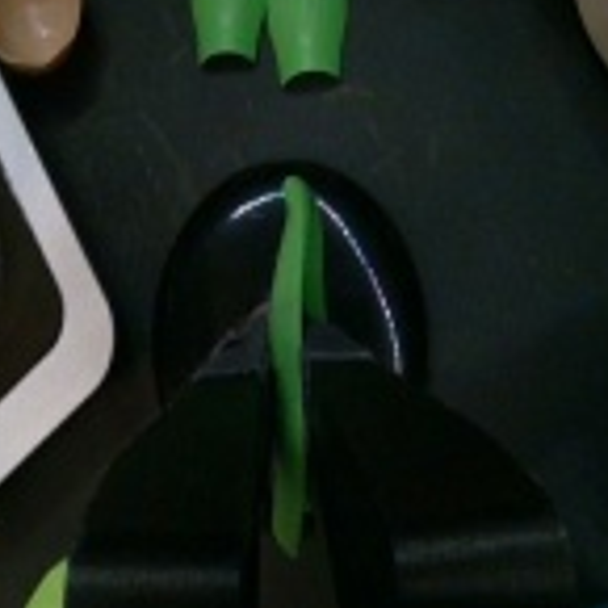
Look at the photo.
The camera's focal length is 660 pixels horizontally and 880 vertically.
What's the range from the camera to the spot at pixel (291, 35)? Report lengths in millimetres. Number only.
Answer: 274
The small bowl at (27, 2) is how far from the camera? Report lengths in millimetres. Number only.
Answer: 281
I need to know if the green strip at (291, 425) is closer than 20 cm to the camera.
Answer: yes
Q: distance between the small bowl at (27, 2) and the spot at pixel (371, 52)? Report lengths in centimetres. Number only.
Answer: 15.4
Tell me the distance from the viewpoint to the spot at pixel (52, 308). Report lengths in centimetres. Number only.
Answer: 26.0
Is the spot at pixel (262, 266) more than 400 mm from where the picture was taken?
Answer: no
